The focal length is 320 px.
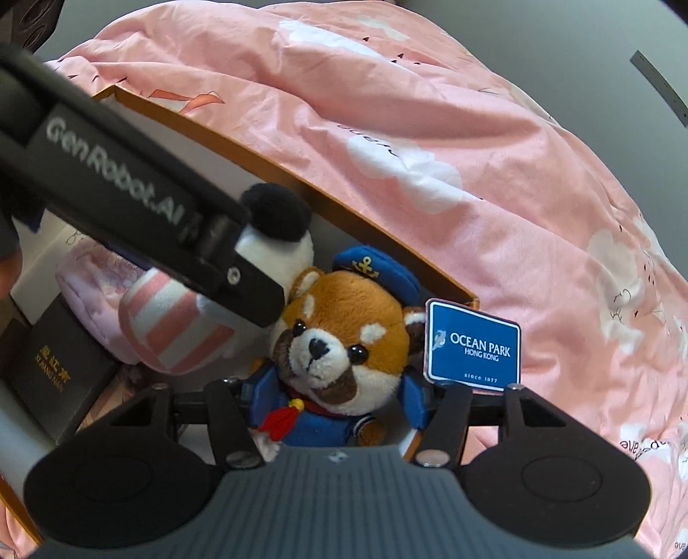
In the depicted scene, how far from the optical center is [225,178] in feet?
0.570

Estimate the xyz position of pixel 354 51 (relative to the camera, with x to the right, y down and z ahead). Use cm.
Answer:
(2.0, -27.9, 28.3)

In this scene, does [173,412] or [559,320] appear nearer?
[173,412]

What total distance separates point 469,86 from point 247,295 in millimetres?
469

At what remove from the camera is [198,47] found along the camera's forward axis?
263mm

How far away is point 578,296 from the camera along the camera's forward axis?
24.2 cm

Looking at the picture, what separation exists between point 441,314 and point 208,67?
0.362 metres

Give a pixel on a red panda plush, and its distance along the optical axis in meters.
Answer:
(339, 344), 0.114 meters

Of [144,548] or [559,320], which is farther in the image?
[559,320]

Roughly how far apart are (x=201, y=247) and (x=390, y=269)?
7.3 centimetres

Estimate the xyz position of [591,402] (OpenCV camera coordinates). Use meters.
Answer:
(0.285, 0.113, 0.265)

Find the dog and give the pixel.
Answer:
(180,327)

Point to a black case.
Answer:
[51,361]

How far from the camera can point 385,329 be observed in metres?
0.118

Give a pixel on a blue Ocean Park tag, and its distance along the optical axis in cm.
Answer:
(472, 344), 13.3 cm

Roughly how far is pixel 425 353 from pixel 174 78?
1.126ft

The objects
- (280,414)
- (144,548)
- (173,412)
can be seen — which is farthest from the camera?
(280,414)

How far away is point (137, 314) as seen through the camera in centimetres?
12.0

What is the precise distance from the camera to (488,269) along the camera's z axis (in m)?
0.241

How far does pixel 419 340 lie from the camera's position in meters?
0.124

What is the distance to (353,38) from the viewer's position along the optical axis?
1.422 feet
